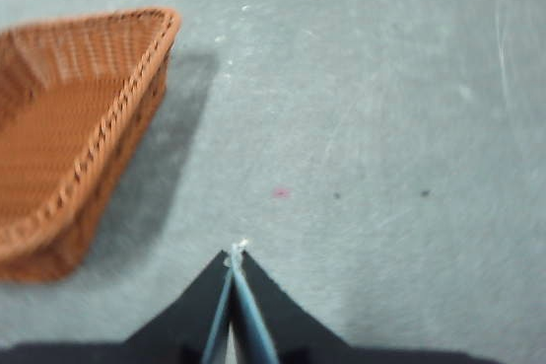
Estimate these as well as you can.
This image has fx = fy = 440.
How far are the tips of the gripper jaws from the basket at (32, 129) in millimeters? Around 342 millimetres.
